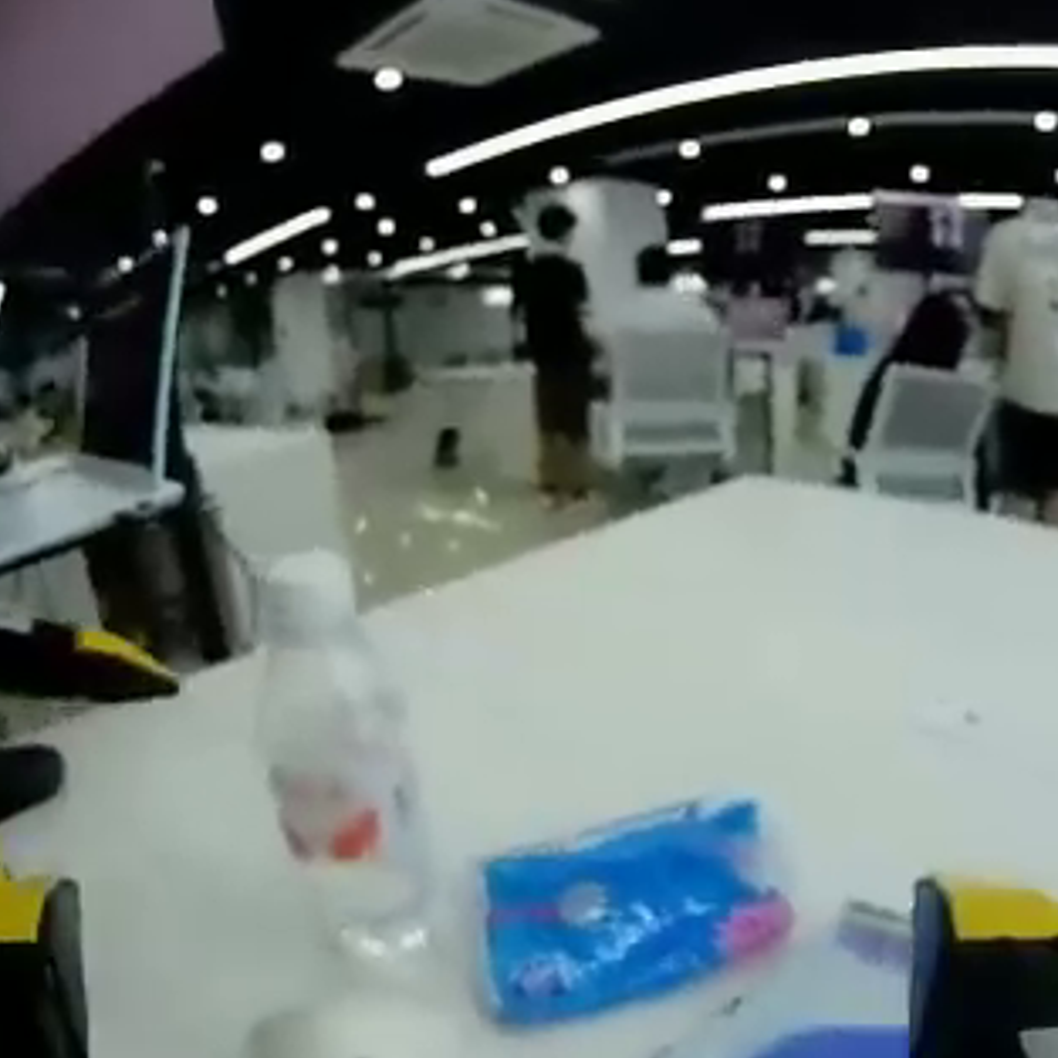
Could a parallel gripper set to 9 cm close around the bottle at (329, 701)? yes
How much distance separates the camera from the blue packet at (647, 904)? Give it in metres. 0.273
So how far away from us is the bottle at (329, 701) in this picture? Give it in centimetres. 24.0
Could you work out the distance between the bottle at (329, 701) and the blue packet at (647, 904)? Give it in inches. 6.2
